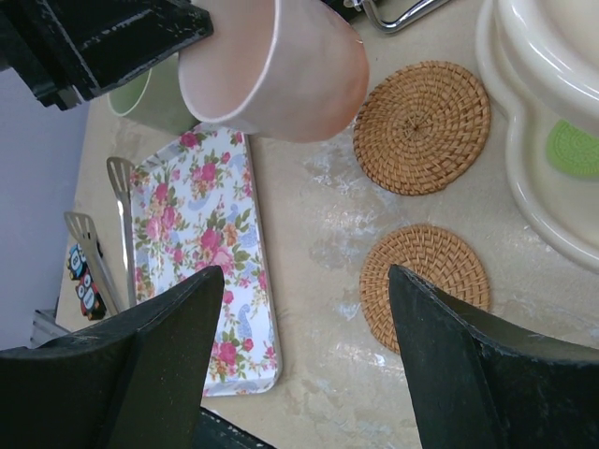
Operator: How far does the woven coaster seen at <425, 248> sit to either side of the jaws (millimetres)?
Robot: Right 89 mm.
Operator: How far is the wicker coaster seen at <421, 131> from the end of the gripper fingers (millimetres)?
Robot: 188 mm.
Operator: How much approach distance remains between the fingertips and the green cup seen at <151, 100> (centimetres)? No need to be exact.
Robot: 26 cm.
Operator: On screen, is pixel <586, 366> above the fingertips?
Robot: No.
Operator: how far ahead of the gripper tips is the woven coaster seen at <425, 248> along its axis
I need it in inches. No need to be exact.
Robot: 3 in.
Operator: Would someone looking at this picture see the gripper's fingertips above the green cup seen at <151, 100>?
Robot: No.
